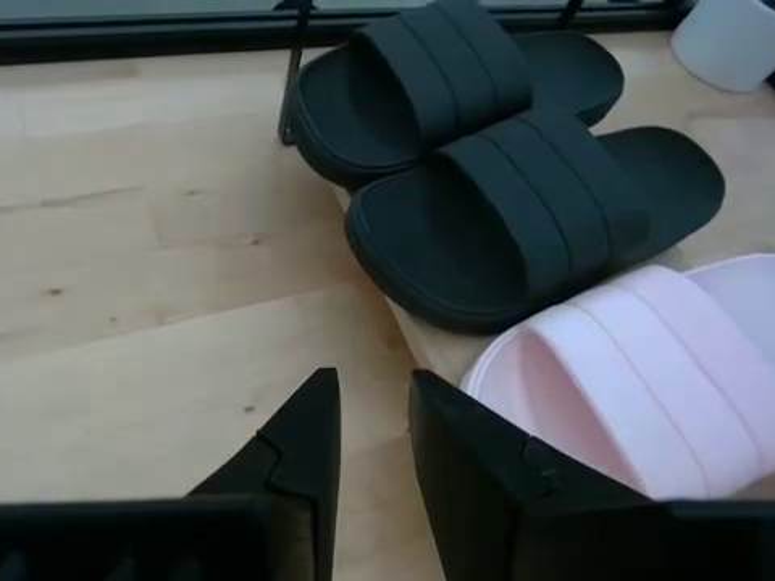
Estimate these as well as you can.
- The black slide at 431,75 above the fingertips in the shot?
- Yes.
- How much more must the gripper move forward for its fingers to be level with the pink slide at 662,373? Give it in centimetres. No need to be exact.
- 9 centimeters more.
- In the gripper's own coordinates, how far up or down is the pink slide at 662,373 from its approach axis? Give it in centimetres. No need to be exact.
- Move the gripper 4 centimeters down.
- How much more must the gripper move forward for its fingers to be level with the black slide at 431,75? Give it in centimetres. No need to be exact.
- 19 centimeters more.
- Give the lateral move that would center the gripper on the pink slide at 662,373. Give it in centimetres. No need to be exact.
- Should be 12 centimeters to the right.
